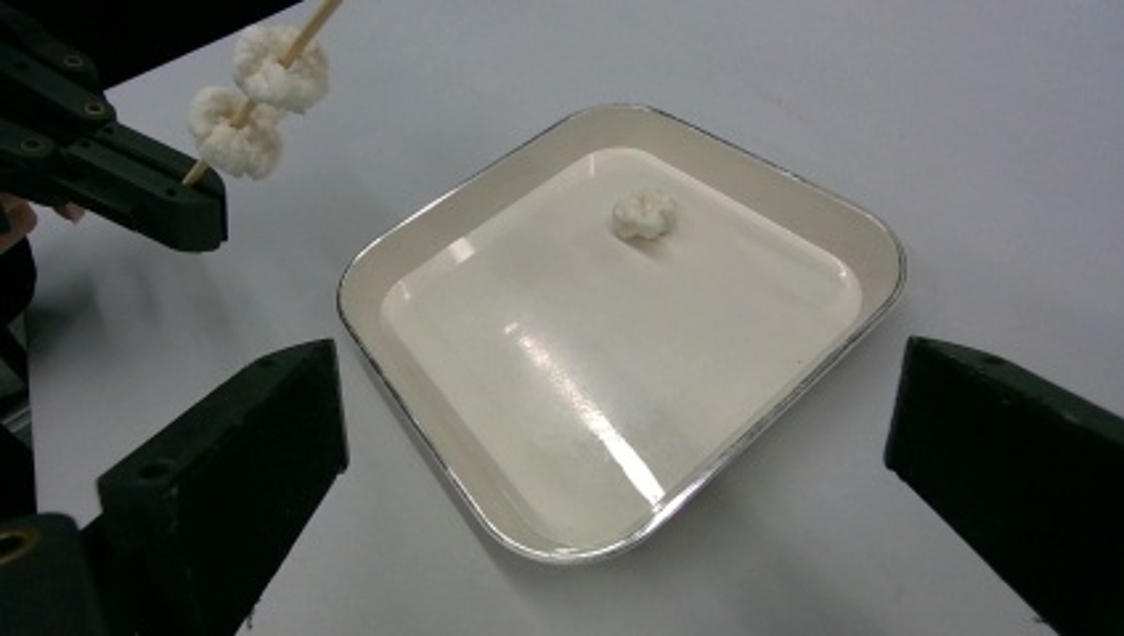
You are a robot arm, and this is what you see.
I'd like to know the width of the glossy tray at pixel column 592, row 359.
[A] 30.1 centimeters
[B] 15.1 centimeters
B
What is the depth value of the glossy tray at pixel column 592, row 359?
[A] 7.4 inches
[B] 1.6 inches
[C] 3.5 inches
A
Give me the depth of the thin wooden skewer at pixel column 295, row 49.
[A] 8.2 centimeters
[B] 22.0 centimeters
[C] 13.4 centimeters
C
